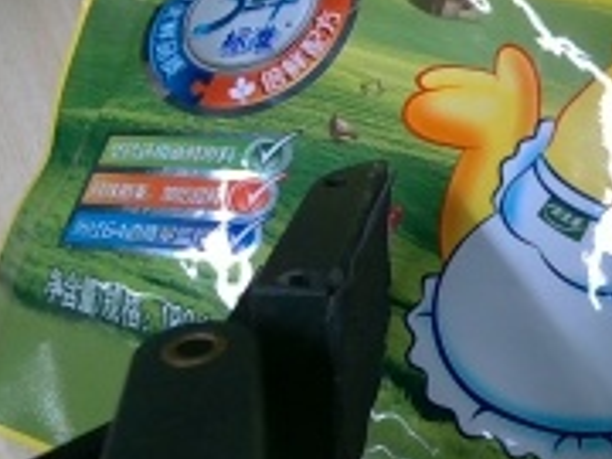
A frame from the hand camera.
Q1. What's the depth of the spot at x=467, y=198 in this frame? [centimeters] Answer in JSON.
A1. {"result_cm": 10.9}

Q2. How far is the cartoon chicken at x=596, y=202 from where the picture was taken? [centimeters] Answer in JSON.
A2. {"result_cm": 10.3}

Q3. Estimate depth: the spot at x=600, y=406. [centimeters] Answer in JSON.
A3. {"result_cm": 9.9}

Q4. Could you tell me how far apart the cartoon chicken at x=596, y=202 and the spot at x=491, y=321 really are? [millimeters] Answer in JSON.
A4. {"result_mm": 23}

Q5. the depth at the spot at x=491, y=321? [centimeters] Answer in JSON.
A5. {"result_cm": 10.5}

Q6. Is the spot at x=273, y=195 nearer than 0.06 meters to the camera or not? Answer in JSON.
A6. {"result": false}

